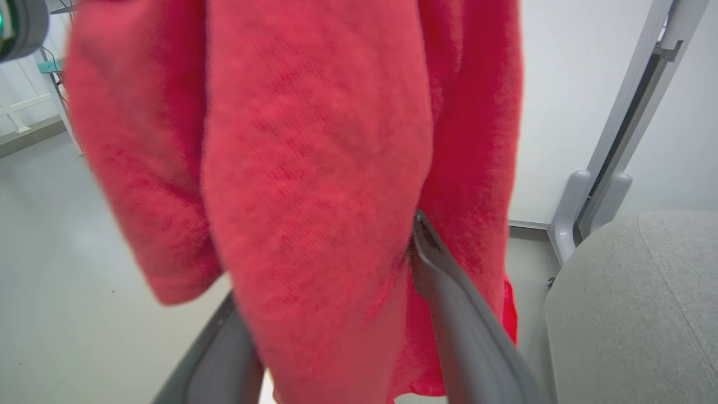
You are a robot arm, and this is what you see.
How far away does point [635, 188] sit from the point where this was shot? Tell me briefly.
22.8 inches, roughly.
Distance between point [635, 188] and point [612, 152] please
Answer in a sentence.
I'd say 4.3 inches.
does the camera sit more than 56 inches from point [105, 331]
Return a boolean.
false
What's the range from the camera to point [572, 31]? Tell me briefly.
Close to 18.0 inches.
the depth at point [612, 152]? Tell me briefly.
Maybe 21.9 inches.
